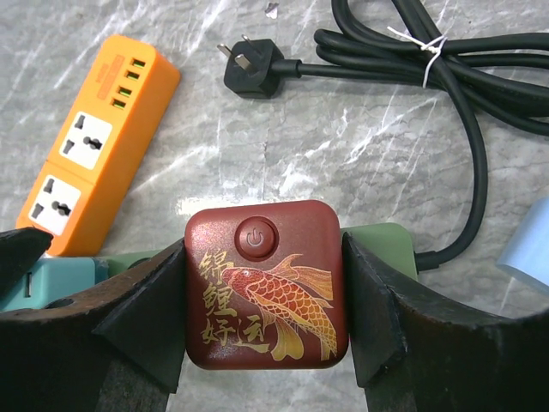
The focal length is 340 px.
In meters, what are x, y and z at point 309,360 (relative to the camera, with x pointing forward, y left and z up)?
(0.109, -0.009, -0.051)

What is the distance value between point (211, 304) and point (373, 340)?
0.055m

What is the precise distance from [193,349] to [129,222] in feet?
0.525

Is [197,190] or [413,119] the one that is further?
[197,190]

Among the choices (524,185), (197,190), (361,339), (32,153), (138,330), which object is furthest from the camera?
(32,153)

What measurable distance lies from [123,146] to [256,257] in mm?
164

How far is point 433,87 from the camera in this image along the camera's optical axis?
0.670 ft

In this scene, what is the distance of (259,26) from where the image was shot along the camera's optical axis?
0.804 feet

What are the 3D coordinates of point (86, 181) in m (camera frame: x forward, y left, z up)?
(0.225, 0.131, 0.015)

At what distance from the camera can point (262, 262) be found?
117mm

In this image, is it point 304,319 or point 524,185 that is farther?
point 524,185

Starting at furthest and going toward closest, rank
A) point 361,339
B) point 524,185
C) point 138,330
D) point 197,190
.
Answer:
point 197,190 > point 524,185 > point 361,339 > point 138,330

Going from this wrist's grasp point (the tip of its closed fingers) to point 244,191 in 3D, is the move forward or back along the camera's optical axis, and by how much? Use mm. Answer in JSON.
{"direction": "forward", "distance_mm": 81}

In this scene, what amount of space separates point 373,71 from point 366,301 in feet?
0.485

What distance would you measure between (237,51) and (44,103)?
0.595 ft

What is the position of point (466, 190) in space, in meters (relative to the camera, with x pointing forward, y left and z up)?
(0.198, -0.110, 0.008)

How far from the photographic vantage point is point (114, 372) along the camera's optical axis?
0.248 ft

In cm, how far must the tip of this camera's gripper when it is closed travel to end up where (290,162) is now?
9.0

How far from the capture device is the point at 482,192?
185mm

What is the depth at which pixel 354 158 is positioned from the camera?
21.6cm

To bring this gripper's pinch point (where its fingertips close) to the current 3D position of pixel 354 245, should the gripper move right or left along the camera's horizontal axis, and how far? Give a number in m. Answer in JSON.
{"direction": "right", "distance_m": 0.034}

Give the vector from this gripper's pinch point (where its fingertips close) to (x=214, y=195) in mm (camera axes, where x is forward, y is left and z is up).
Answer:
(86, 41, 24)

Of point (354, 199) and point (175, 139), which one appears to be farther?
point (175, 139)

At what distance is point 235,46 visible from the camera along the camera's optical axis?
22.6 centimetres

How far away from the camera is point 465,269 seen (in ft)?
0.631

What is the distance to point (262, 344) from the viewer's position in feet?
0.364

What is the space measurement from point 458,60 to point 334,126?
0.078 meters
